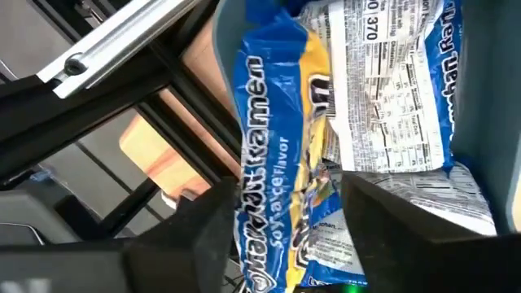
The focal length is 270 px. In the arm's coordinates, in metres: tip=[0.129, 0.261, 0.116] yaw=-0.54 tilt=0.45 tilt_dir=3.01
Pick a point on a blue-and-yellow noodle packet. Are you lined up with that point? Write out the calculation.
Blue-and-yellow noodle packet: pixel (290, 198)
Spot straight below the gripper: (284, 192)
Offset right in the picture ≈ 0.003 m
Offset up in the picture ≈ -0.001 m
Picture right, in the arm's axes = (cos(yaw), sin(yaw)) = (cos(-0.54), sin(-0.54)) = (0.858, -0.514)
Picture up, in the arm's axes = (-sin(yaw), cos(yaw)) = (0.514, 0.858)
Move = offset right × picture right + offset up × picture up = 0.003 × (0.858, -0.514) + (-0.001) × (0.514, 0.858) = (0.002, -0.002) m
Goal = tip + move = (0.129, 0.261) + (0.002, -0.002) = (0.131, 0.259) m
Length of the move = √(0.002² + (-0.002)²) = 0.003 m
Lined up (within 0.02 m)? 0.003 < 0.02, so yes
